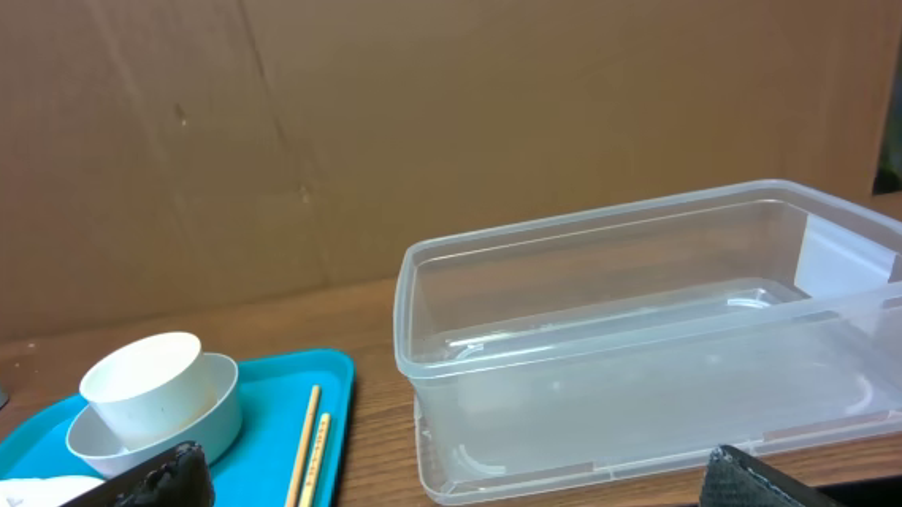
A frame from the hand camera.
Which way should I jog the tool to line it up with the teal tray at x=252, y=472, left or right?
[a] right
[b] left
b
Compute the distance along the gripper's forward axis from the finger tips to the teal tray at x=252, y=472.
[a] 189.9 cm
[b] 90.4 cm
[c] 20.5 cm
[d] 43.1 cm
c
Please report the up or down distance, in the wrist camera image, between the gripper's pointing line and the teal tray at x=252, y=472.
[a] up by 20.6 cm
[b] down by 20.6 cm
b
